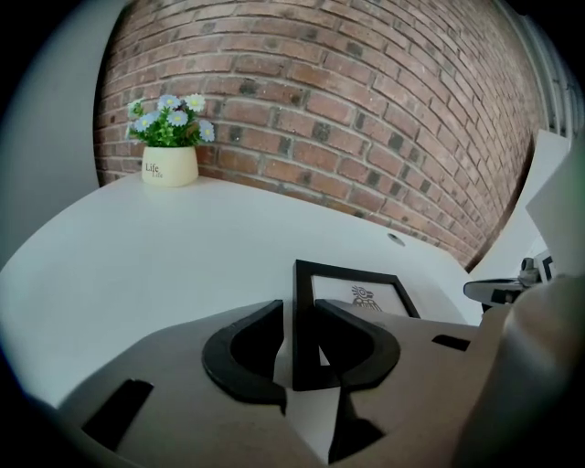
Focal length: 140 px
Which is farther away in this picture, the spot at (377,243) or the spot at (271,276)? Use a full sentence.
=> For the spot at (377,243) versus the spot at (271,276), the deeper object is the spot at (377,243).
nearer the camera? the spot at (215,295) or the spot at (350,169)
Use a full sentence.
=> Between the spot at (350,169) and the spot at (215,295), the nearer to the camera turns out to be the spot at (215,295).
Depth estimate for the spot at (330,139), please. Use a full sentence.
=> Looking through the camera, the spot at (330,139) is about 280mm away.
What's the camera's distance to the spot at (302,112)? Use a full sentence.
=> The spot at (302,112) sits 247mm from the camera.
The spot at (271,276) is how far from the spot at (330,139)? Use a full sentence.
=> The spot at (330,139) and the spot at (271,276) are 316mm apart.
